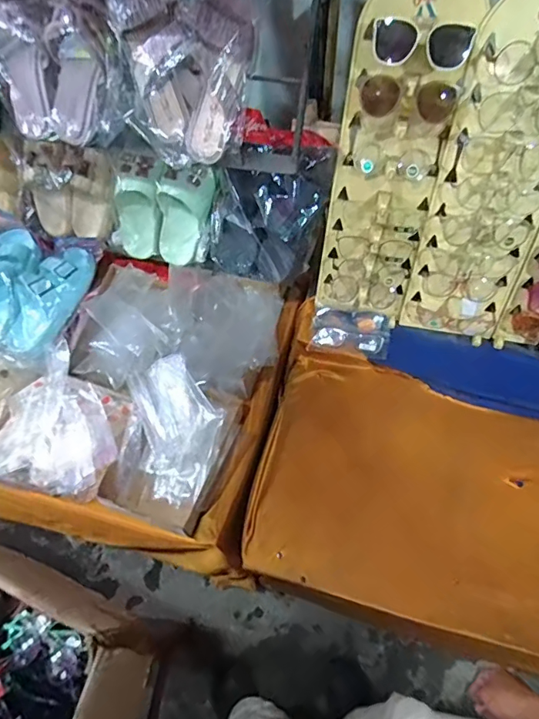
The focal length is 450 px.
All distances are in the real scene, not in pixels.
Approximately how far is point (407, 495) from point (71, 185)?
85.7cm

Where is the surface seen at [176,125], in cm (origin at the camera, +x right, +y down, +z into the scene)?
(-13.8, -34.9, 66.6)

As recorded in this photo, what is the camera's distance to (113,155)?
0.80 meters

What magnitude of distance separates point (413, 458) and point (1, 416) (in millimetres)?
741

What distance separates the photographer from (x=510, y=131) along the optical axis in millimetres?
629

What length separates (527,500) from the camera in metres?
0.76

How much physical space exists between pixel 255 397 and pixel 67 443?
332 mm

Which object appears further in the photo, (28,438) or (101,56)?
(28,438)

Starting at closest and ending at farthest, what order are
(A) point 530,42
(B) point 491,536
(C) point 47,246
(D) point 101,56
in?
(A) point 530,42, (D) point 101,56, (B) point 491,536, (C) point 47,246

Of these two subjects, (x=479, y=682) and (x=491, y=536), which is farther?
(x=491, y=536)

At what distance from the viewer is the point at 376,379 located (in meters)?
0.85

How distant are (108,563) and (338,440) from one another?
0.92 meters

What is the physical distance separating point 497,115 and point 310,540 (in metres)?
0.74

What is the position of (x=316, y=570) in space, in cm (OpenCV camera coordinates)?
(8.6, 38.1, 81.0)

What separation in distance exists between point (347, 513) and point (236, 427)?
0.867ft

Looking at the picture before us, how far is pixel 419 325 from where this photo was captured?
0.84 metres

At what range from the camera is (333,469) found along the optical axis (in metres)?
0.84

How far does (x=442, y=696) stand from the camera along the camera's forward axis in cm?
117.3

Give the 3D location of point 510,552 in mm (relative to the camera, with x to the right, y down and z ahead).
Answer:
(397, 318, 740)

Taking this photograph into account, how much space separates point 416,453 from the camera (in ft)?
2.64

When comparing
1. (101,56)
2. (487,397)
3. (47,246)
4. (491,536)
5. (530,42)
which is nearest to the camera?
(530,42)

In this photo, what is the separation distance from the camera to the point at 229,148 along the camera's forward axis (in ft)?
2.16

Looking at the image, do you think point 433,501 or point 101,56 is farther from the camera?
point 433,501
